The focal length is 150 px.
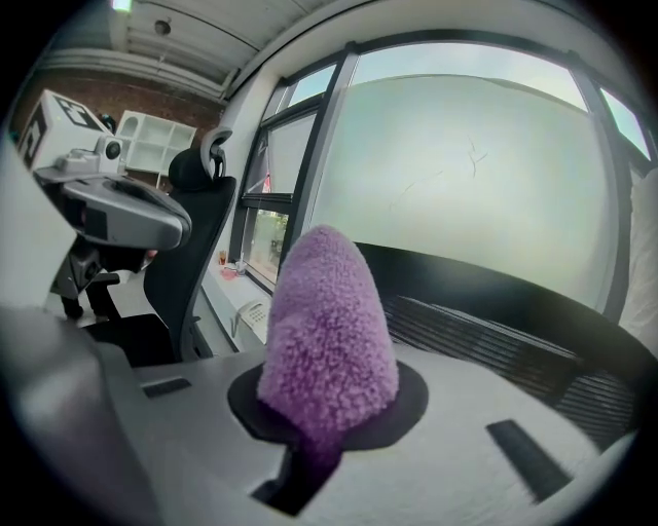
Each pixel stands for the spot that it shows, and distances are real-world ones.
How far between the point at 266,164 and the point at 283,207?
0.863m

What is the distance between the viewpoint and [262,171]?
1.484 metres

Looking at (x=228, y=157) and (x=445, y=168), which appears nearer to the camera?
(x=445, y=168)

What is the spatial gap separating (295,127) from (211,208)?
54.75 inches

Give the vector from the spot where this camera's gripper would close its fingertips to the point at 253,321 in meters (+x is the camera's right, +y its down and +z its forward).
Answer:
(-0.426, 0.294, 0.687)

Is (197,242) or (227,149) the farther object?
(227,149)

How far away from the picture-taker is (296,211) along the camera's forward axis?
904 millimetres

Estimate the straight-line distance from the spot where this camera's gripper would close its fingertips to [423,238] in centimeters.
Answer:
67.0

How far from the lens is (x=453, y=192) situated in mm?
525

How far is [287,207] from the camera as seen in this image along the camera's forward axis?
3.359ft

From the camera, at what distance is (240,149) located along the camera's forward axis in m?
1.266

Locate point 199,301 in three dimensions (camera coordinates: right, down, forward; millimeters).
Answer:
(-1428, 460, 1385)

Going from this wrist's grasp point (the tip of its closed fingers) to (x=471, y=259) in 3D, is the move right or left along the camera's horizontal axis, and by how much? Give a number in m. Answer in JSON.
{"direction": "right", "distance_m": 0.574}

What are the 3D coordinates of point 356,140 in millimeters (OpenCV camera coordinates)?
(154, -707, 780)

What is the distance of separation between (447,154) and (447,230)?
0.354 meters

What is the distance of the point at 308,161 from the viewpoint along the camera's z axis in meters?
0.853

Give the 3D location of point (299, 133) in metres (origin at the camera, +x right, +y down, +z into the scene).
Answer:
(-0.263, -1.097, 1.115)

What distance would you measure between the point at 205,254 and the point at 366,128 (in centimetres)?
100.1

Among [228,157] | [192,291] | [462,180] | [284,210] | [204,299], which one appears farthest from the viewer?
[204,299]

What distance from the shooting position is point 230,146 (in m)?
1.182

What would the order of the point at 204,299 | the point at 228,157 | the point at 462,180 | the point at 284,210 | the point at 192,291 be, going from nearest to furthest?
the point at 192,291 → the point at 462,180 → the point at 284,210 → the point at 228,157 → the point at 204,299

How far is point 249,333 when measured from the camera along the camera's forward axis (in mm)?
771

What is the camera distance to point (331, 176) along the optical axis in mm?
895

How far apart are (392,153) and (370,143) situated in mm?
153

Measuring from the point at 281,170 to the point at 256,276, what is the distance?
101.4 cm

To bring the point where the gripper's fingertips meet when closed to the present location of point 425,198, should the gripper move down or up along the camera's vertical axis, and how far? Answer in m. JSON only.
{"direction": "up", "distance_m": 0.323}
